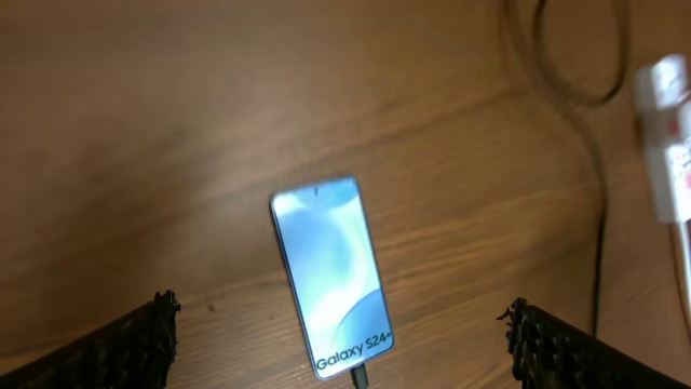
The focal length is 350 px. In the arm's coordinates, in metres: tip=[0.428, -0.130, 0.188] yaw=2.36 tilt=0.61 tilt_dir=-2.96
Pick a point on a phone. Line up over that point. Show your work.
Phone: pixel (320, 220)
Where the gripper would land: (253, 243)
Error right in the picture: about 0.052 m
Error up in the picture: about 0.019 m
Picture right, in the arm's axes = (cos(yaw), sin(yaw)) = (cos(2.36), sin(2.36)) = (-0.710, 0.704)
Picture up, in the arm's axes = (-sin(yaw), cos(yaw)) = (-0.704, -0.710)
Move = error right * picture right + error up * picture up = 0.052 * (-0.710, 0.704) + 0.019 * (-0.704, -0.710) = (-0.050, 0.023) m
Target = tip + move = (0.428, -0.130) + (-0.050, 0.023) = (0.378, -0.107) m
Length of the move = sqrt((-0.050)^2 + 0.023^2) = 0.055 m
Lined up before moving (within 0.02 m)? 0.055 >= 0.02, so no
